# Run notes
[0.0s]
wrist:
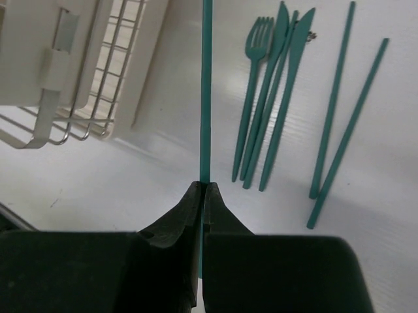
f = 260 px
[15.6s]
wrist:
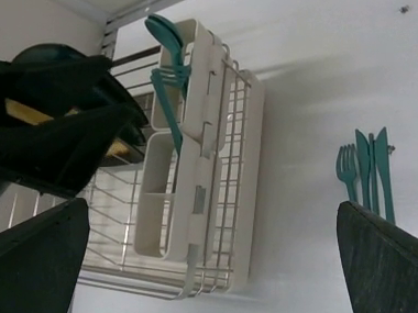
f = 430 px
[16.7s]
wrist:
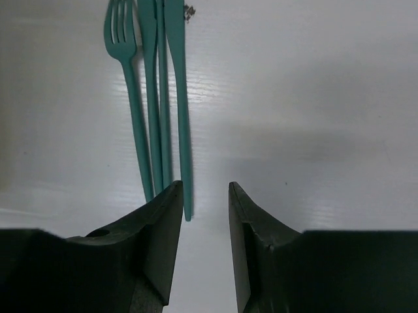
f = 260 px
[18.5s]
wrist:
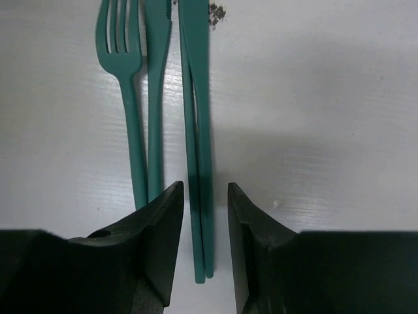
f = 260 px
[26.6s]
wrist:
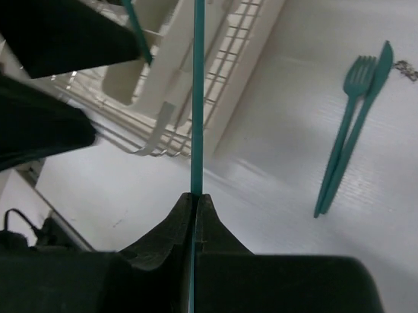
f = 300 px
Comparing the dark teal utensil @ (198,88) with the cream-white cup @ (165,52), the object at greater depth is the cream-white cup.
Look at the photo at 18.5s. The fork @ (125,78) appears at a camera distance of 13.6 cm.
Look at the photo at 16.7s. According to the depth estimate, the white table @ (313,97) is 18.8 cm from the camera.
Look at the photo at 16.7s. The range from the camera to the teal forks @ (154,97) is 20.0 cm.
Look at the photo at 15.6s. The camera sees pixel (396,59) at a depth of 48.7 cm.
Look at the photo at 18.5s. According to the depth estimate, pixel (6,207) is 17.1 cm from the camera.
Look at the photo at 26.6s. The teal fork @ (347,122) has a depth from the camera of 31.0 cm.
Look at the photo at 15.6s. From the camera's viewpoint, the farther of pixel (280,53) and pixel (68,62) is pixel (280,53).
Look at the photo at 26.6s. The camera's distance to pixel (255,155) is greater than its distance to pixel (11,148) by 25.3 cm.
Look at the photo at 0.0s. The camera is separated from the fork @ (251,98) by 27.3 cm.
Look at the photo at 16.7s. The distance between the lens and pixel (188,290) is 23.8 cm.
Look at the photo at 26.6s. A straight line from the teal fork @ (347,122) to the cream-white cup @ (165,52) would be 20.0 cm long.
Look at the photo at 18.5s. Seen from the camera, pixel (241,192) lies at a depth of 12.3 cm.
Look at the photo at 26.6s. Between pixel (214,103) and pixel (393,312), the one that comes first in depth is pixel (393,312).
